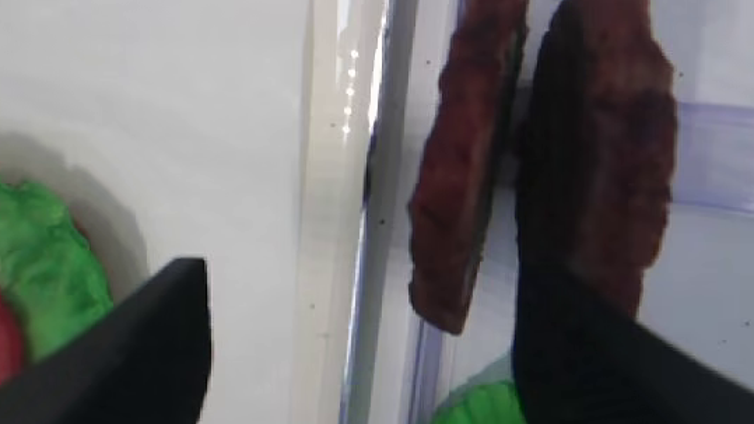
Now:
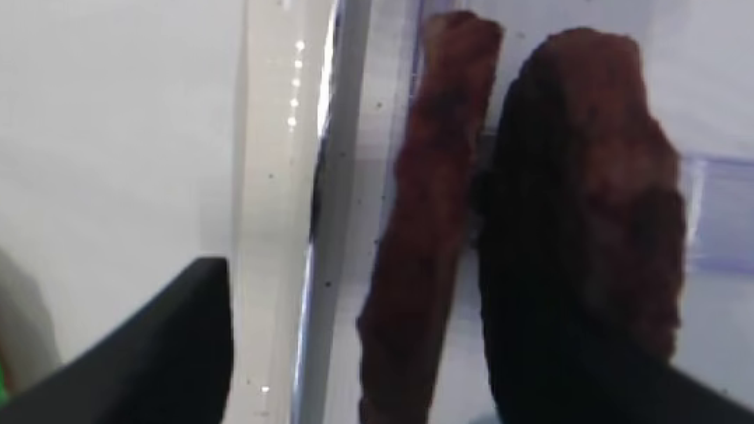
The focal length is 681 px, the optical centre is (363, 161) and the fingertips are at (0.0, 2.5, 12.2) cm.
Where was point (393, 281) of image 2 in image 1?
[436, 167]
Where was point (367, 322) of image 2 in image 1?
[415, 202]
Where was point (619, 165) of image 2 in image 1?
[622, 74]
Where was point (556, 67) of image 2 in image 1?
[576, 8]
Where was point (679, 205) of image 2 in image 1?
[671, 104]
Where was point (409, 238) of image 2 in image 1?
[449, 130]
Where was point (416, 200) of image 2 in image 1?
[455, 101]
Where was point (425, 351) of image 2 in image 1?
[464, 223]
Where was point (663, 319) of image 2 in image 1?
[658, 194]
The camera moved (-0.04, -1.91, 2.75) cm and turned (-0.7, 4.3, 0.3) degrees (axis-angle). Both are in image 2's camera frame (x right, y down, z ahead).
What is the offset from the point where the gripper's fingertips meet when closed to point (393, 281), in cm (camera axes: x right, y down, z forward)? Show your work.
Same point in image 1: (436, 167)
Lens distortion: small
With the camera's turn undone = (436, 167) rotated by (0.7, -4.3, -0.3) degrees = (385, 158)
Parallax in y = 158 - 281 = -123 px
Pixels from centre = 158 - 161 = -3 px
Depth = (focal length * move down - pixels from centre * move ahead) / parallax = (681 * (-1.91) - (-3) * 2.75) / (-123) = (-1300.71 - (-8.25)) / (-123) = -1292.46 / (-123) = 10.5 cm
Right of the camera = (x - centre x) * depth / focal length = (393 - 363) * 10.5 / 681 = 0.5 cm
Down from the camera = (y - centre y) * depth / focal length = (281 - 161) * 10.5 / 681 = 1.9 cm
From the fingertips = (right, down, depth) - fingertips = (0.5, 1.9, 10.5) - (0.0, 2.5, 12.2) = (0.5, -0.6, -1.7) cm
If I closed now, would that point be between the fingertips? maybe
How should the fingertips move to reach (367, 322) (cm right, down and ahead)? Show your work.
Same point in image 1: (415, 202)
Lens distortion: small
With the camera's turn undone = (415, 202) rotated by (0.7, -4.3, -0.3) degrees = (364, 193)
Parallax in y = 193 - 322 = -129 px
Pixels from centre = 193 - 161 = 32 px
Depth = (focal length * move down - pixels from centre * move ahead) / parallax = (681 * (-1.91) - 32 * 2.75) / (-129) = (-1300.71 - 88) / (-129) = -1388.71 / (-129) = 10.8 cm
Right of the camera = (x - centre x) * depth / focal length = (367 - 363) * 10.8 / 681 = 0.1 cm
Down from the camera = (y - centre y) * depth / focal length = (322 - 161) * 10.8 / 681 = 2.6 cm
From the fingertips = (right, down, depth) - fingertips = (0.1, 2.6, 10.8) - (0.0, 2.5, 12.2) = (0.1, 0.1, -1.4) cm
If I closed now, would that point be between the fingertips? yes
